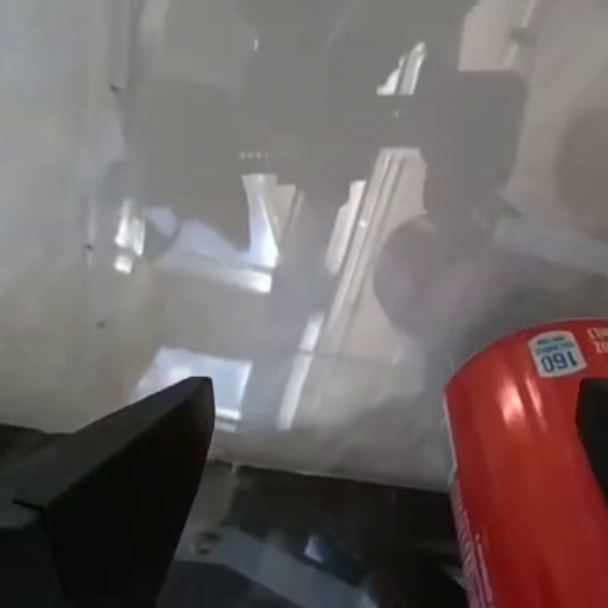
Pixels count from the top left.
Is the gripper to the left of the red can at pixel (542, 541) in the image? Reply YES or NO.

YES.

